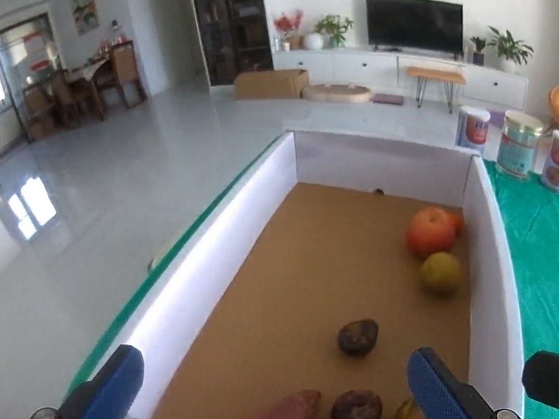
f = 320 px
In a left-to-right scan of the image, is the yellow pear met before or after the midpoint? after
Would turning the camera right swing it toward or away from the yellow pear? toward
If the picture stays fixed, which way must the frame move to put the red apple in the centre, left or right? right
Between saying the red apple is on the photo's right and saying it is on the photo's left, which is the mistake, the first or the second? the second
